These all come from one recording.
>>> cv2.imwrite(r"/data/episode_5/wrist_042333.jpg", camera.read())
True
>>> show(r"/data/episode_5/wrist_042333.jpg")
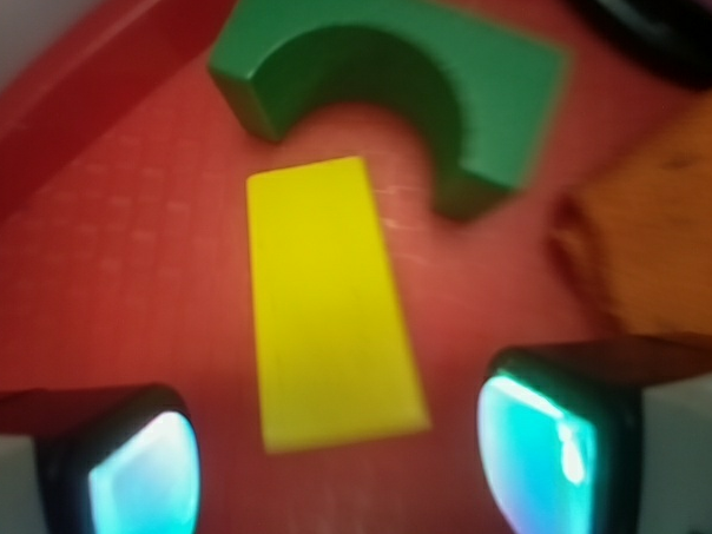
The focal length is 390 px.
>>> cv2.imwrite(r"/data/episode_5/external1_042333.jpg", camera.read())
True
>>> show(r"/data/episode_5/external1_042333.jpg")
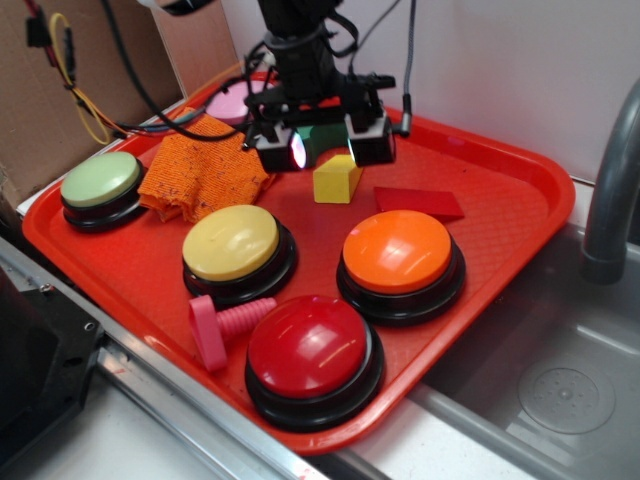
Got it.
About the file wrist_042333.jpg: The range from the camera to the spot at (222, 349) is 90mm.
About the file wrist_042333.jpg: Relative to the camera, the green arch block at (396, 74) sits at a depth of 80mm.
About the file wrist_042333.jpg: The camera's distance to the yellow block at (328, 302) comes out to 76mm.
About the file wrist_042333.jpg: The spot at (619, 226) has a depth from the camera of 80mm.
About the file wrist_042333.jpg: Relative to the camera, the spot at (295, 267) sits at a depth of 78mm.
